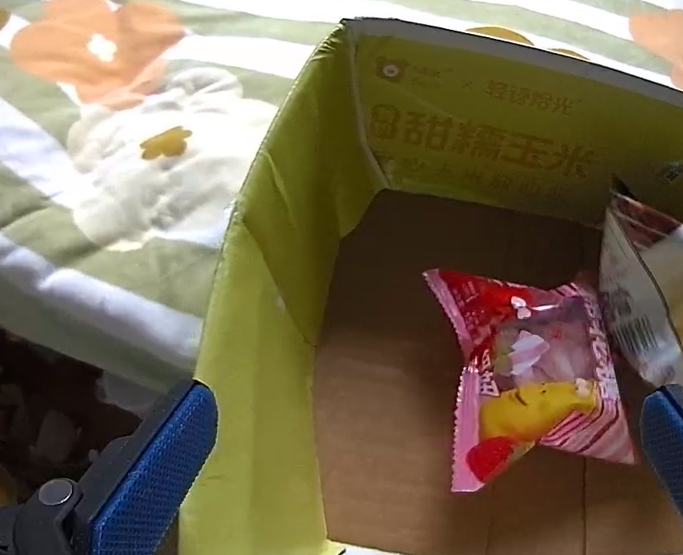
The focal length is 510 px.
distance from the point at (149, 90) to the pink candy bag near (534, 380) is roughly 61 cm
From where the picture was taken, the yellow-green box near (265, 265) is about 21 cm away.
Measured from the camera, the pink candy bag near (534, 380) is 22 cm away.
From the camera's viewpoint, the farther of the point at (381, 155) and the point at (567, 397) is the point at (381, 155).
